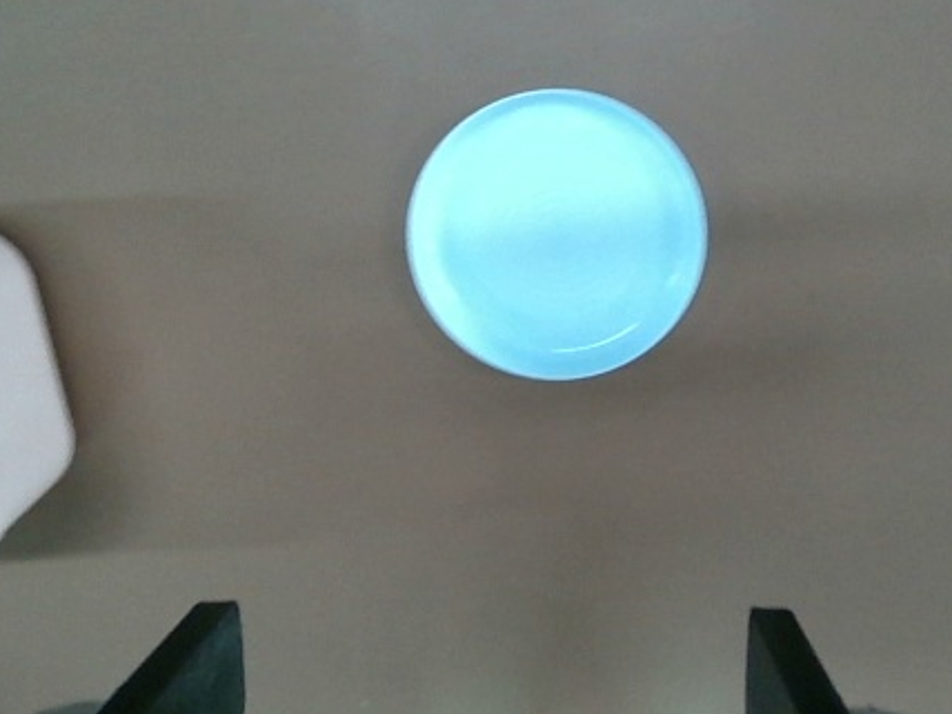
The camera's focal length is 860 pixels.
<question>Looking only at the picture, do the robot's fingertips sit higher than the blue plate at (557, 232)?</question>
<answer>no</answer>
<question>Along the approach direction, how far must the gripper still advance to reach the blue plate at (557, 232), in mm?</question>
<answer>396</answer>
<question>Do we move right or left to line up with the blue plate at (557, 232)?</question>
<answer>right</answer>
